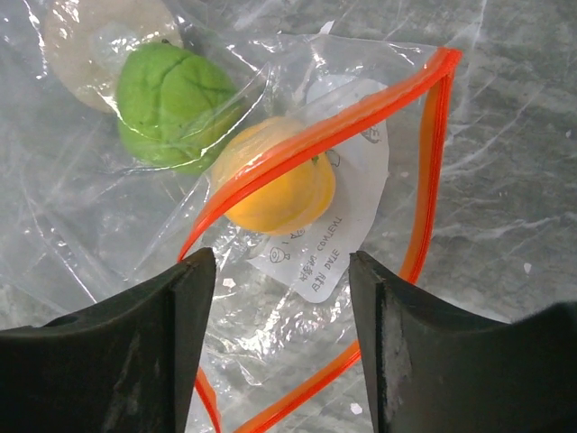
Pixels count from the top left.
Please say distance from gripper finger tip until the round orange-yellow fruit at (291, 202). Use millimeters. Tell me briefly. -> About 30mm.
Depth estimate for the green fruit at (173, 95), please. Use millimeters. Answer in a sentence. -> The green fruit at (173, 95) sits about 185mm away.
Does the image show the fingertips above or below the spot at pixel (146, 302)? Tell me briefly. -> In the image, the fingertips are above the spot at pixel (146, 302).
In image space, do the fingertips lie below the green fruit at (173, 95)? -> Yes.
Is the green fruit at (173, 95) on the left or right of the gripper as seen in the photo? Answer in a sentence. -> For the green fruit at (173, 95), it's left.
